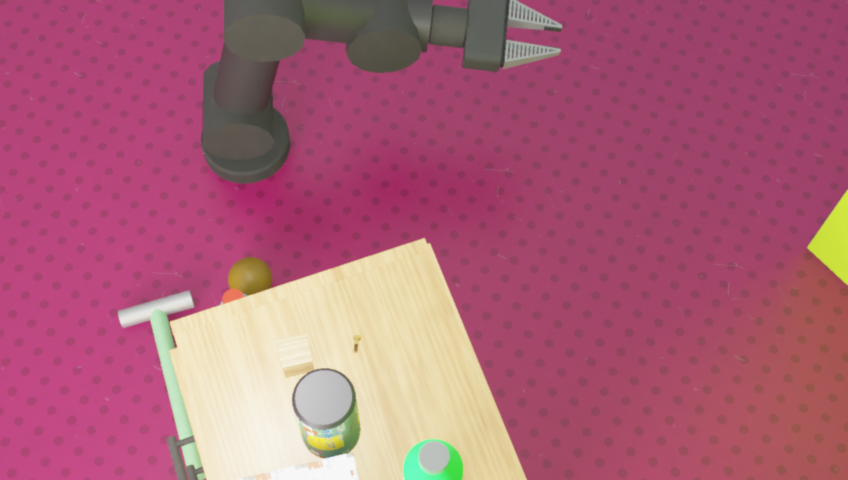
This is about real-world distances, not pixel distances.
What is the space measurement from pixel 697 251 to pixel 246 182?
0.722 m

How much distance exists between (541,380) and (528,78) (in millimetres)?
533

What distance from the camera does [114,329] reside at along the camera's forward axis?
1.797m

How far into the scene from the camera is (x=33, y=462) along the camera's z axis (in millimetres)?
1708

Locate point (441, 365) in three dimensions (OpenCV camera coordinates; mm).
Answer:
(20, 143, 1353)

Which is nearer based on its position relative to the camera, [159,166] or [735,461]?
[735,461]

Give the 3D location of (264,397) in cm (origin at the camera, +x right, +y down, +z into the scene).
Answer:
(-18.0, 17.7, 133.6)

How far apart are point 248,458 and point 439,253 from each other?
630 millimetres

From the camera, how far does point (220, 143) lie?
71.12 inches

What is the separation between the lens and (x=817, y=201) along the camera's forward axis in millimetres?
1899

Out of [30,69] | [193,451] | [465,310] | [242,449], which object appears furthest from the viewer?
[30,69]

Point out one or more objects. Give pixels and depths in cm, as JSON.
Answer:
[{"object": "ball", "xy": [250, 276], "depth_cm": 176.5}, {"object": "block", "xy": [295, 355], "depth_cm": 132.1}]

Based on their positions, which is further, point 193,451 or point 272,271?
point 272,271

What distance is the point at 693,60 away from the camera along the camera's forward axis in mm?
2013

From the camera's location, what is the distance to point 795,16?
6.738 feet

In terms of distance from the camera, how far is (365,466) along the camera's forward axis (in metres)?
1.303

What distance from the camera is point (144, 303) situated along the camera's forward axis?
179.3 cm

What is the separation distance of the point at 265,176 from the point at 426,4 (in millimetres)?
406
